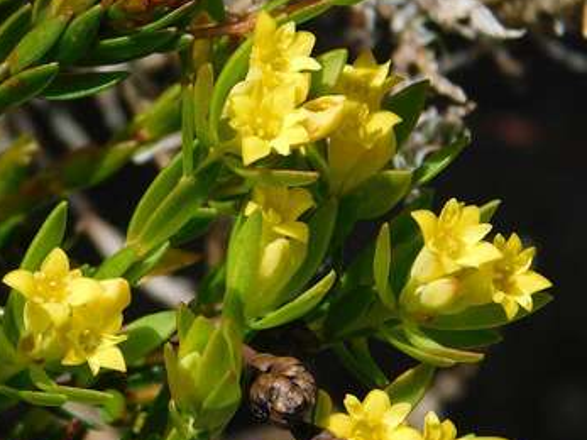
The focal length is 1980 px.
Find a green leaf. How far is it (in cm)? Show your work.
Location: (34, 263)
Edges: (7, 334), (63, 202)
Span in the image = sqrt((63 - 7)**2 + (334 - 202)**2) = 143 px
Actual span ~ 1.3 cm
Distance = focal length * actual span / span in the image = 1980 * 1.3 / 143 = 18.0 cm
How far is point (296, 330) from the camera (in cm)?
19.4
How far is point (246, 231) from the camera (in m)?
0.178
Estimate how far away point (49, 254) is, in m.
0.180
